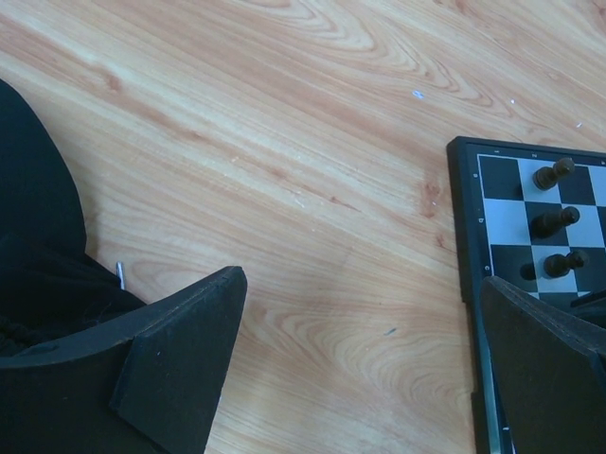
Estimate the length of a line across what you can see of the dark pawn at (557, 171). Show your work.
Real size ≈ 2.7 cm
Opposite edges: (535, 183), (573, 164)
Size in pixels = √((573 - 535)² + (183 - 164)²) = 42 px
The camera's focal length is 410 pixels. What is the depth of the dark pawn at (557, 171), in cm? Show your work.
Distance = focal length × real size / size in pixels = 410 × 2.7 / 42 = 26.4 cm
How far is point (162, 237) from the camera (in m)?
0.23
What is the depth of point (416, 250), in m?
0.27
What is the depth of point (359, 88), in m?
0.29
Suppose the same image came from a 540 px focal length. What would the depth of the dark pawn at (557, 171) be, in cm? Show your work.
Distance = focal length × real size / size in pixels = 540 × 2.7 / 42 = 34.7 cm
